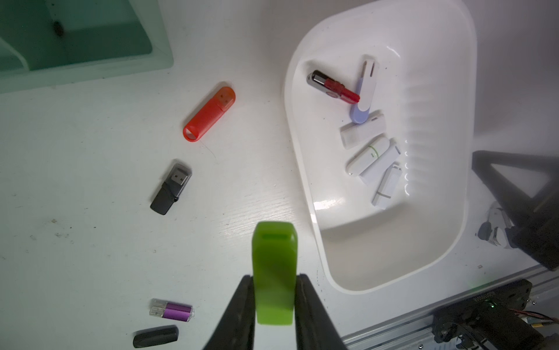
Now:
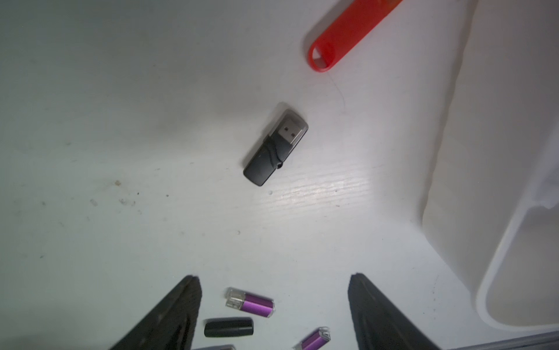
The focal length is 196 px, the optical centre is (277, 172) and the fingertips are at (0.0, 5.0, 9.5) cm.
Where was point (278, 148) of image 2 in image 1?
[172, 188]
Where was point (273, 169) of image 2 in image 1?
[172, 202]
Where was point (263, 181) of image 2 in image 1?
[166, 211]
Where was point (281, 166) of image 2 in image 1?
[177, 200]
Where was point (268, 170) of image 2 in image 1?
[168, 203]
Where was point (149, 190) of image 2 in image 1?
[80, 224]
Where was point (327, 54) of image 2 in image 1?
[194, 132]
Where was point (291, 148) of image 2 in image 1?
[182, 188]
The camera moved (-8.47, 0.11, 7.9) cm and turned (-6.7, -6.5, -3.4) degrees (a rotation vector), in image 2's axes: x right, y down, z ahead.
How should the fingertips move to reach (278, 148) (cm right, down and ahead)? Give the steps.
In image 1: (172, 188)
Lens distortion: small
Without the rotation = (172, 188) rotated by (6.7, 6.5, 3.4) degrees = (199, 160)
Disparity in x = 199 - 278 = -79 px
Pixels from centre = 199 - 277 = -78 px
Depth = (focal length · move right - pixels from centre · move ahead) / disparity = (196 · (-8.47) - (-78) · 7.9) / (-79) = (-1660.12 - (-616.2)) / (-79) = -1043.92 / (-79) = 13.2 cm
Right of the camera = (x - centre x) · depth / focal length = (278 - 277) · 13.2 / 196 = 0.1 cm
Down from the camera = (y - centre y) · depth / focal length = (148 - 172) · 13.2 / 196 = -1.6 cm
Offset = (right, down, depth) - fingertips = (0.1, -1.6, 13.2) - (0.0, 5.0, 9.5) = (0.1, -6.6, 3.7) cm
Between the fingers? no
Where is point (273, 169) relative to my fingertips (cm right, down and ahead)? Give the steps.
In image 1: (172, 202)
Lens distortion: small
Without the rotation = (172, 202) rotated by (6.7, 6.5, 3.4) degrees = (199, 173)
Disparity in x = 199 - 273 = -74 px
Pixels from centre = 199 - 277 = -78 px
Depth = (focal length · move right - pixels from centre · move ahead) / disparity = (196 · (-8.47) - (-78) · 7.9) / (-74) = (-1660.12 - (-616.2)) / (-74) = -1043.92 / (-74) = 14.1 cm
Right of the camera = (x - centre x) · depth / focal length = (273 - 277) · 14.1 / 196 = -0.3 cm
Down from the camera = (y - centre y) · depth / focal length = (169 - 172) · 14.1 / 196 = -0.2 cm
Offset = (right, down, depth) - fingertips = (-0.3, -0.2, 14.1) - (0.0, 5.0, 9.5) = (-0.3, -5.2, 4.6) cm
Between the fingers? no
